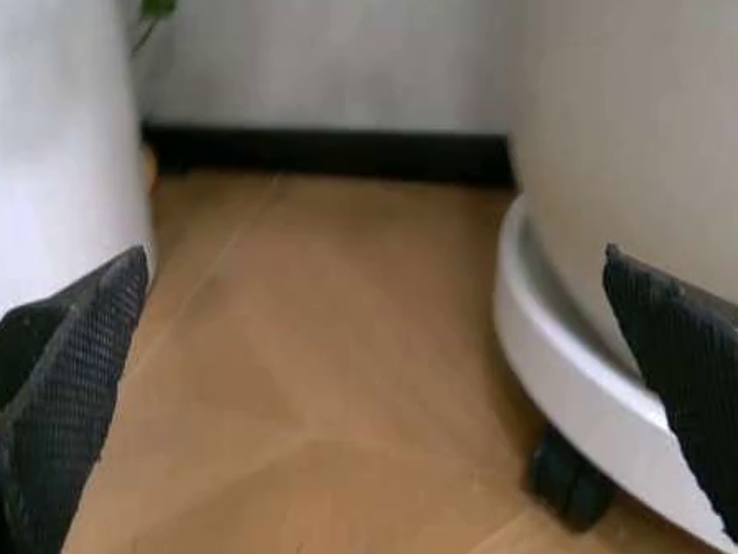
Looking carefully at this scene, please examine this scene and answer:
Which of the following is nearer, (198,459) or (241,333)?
(198,459)

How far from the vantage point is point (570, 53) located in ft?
1.056

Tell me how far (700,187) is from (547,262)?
0.166 meters

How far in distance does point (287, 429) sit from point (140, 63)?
0.613 m

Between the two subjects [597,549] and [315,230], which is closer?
[597,549]

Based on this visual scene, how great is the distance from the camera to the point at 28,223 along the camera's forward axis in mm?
456

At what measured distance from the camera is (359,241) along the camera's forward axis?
692mm

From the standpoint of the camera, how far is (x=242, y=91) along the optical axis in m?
0.838

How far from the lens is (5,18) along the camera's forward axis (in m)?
0.402

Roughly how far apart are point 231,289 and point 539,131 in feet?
1.265

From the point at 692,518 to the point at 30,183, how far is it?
0.526 metres

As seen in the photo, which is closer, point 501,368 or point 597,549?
point 597,549

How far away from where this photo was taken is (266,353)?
21.28 inches

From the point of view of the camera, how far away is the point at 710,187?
0.874ft

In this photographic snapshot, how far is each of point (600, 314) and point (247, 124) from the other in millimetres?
644

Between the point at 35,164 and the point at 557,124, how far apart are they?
430mm

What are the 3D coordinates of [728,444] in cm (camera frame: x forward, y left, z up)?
(9.2, -5.8, -2.0)

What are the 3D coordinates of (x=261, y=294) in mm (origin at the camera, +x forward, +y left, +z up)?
(615, 126, -15)

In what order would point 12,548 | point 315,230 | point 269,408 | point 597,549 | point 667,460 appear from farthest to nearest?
point 315,230 → point 269,408 → point 597,549 → point 667,460 → point 12,548

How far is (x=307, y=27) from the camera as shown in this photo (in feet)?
2.564

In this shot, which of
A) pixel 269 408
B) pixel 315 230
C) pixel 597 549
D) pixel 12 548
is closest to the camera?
pixel 12 548

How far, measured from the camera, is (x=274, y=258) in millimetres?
674

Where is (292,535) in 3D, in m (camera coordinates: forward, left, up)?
(0.395, 0.057, -0.143)
